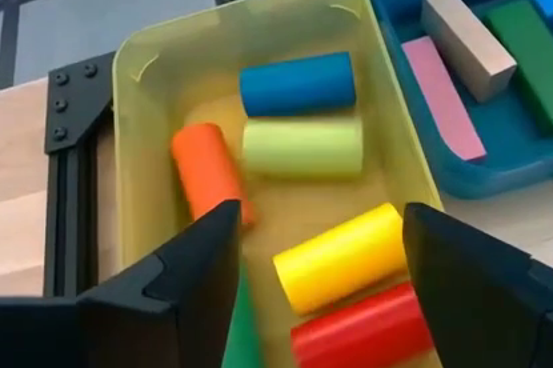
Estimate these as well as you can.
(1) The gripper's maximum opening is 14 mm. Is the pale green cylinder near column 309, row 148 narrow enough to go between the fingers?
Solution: No.
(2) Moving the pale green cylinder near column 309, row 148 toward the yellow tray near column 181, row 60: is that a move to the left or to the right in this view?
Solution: Left.
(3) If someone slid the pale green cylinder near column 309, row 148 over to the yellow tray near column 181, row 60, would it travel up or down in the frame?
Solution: Up.
